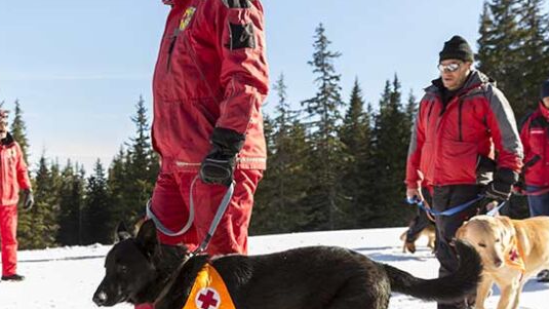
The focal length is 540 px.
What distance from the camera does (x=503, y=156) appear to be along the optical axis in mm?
4588

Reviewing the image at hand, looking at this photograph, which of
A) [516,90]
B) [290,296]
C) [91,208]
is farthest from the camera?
[91,208]

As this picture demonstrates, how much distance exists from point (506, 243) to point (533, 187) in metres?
3.14

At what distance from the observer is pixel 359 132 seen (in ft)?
157

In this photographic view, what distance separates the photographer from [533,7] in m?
47.1

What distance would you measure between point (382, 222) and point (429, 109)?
41.5m

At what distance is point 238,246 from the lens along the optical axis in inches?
124

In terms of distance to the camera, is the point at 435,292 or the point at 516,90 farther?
the point at 516,90

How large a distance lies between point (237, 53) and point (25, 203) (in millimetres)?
6833

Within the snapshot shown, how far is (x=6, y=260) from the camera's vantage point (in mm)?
7808

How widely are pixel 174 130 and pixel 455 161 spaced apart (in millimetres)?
2776

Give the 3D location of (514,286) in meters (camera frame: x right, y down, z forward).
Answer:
(1.98, 1.09, 4.41)

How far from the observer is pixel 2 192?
7.69 metres

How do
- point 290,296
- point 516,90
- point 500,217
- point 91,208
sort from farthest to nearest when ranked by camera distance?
point 91,208, point 516,90, point 500,217, point 290,296

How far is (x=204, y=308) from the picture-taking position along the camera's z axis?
8.49 feet

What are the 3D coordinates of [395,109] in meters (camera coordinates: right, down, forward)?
(10.68, -3.96, 47.80)

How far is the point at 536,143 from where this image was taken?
7002 mm

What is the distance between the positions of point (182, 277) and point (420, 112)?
11.0 feet

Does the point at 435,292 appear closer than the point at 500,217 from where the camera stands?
Yes

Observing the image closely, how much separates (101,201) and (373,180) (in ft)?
99.3

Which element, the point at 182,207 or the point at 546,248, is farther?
the point at 546,248

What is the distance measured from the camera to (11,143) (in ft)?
27.1

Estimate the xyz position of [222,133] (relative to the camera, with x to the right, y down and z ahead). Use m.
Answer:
(-0.27, -0.11, 2.80)
